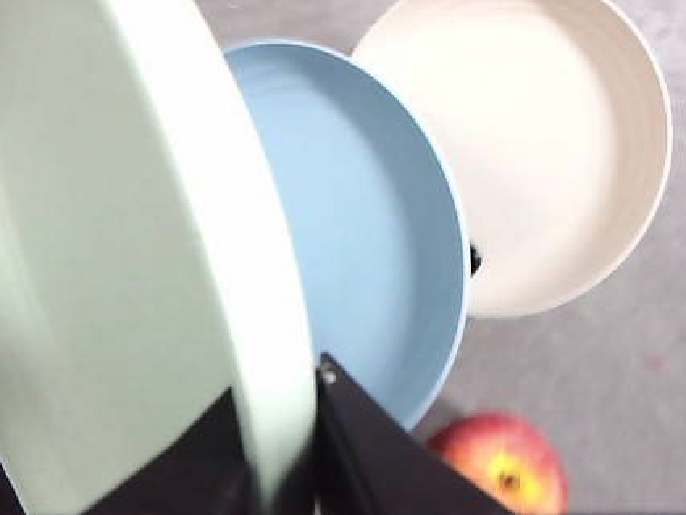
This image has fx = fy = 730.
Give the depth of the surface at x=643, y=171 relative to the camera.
400 mm
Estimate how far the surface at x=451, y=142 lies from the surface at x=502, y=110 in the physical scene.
36 mm
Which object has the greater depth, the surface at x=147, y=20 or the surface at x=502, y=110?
The surface at x=502, y=110
